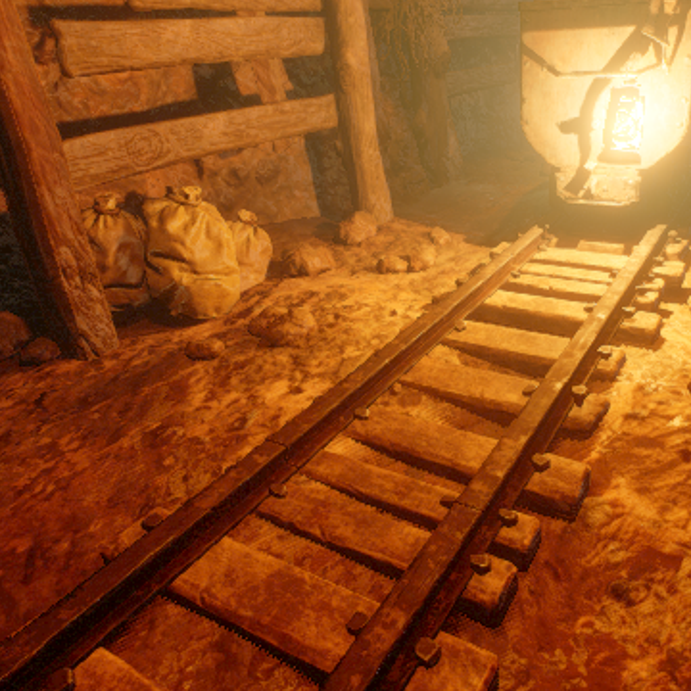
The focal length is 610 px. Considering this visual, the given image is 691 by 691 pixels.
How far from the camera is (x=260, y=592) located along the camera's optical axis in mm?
1705

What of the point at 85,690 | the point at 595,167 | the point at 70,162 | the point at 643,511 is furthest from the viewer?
the point at 595,167

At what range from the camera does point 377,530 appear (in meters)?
1.84

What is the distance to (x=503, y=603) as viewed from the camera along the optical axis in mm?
1596

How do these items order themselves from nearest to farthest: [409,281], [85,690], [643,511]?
[85,690], [643,511], [409,281]

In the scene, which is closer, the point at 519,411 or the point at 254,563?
the point at 254,563

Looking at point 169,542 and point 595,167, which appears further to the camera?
point 595,167

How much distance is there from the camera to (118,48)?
338 centimetres

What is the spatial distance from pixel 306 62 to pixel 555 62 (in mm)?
2381

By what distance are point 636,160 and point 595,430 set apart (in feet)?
5.65

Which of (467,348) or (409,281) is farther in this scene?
(409,281)

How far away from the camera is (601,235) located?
391cm

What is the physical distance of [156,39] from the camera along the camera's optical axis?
353 cm

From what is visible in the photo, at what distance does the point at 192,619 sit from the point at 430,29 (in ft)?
16.6

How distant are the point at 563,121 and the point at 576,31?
50 cm

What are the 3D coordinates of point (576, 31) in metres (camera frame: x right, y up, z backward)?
(1.33, 1.80, -3.27)

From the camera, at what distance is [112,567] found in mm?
1742

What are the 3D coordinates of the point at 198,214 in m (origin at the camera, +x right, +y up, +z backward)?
(-0.78, 0.74, -3.52)

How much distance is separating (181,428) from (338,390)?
633 millimetres

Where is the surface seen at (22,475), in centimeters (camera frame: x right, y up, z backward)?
(-118, -48, -254)

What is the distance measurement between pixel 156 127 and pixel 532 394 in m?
2.67

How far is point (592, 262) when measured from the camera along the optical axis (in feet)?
11.5

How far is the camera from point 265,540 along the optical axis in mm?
1947
